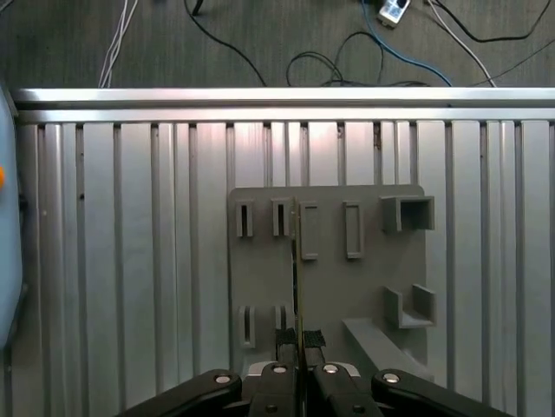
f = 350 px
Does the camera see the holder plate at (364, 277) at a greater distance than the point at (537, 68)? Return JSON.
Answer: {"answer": false}
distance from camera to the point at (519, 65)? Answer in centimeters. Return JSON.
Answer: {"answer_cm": 124.6}
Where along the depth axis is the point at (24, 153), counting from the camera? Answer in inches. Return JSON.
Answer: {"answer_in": 14.0}
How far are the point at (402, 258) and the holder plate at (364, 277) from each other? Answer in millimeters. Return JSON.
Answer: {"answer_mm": 46}
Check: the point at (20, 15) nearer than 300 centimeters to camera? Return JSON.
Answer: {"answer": true}
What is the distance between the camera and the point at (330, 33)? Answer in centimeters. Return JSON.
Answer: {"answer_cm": 119.4}
